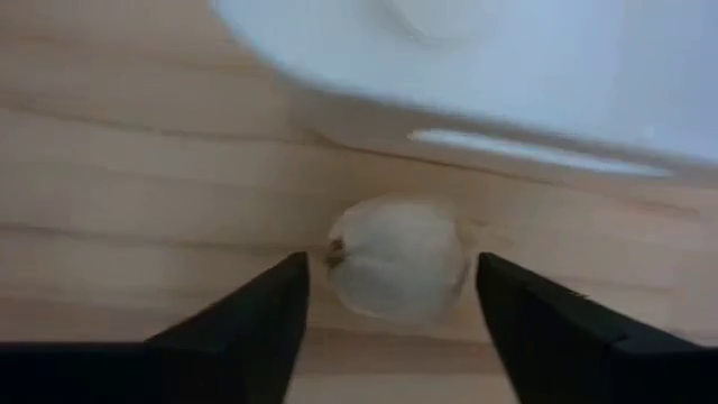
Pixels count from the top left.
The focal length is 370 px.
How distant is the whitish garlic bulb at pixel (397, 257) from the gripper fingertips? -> 6 millimetres
